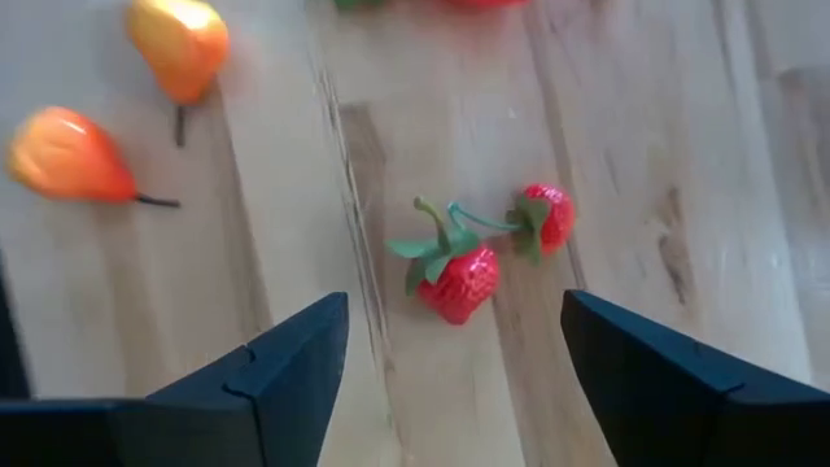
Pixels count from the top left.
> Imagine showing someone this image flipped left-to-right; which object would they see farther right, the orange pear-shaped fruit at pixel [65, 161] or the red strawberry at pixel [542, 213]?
the orange pear-shaped fruit
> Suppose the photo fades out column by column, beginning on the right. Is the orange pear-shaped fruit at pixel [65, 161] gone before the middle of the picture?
no
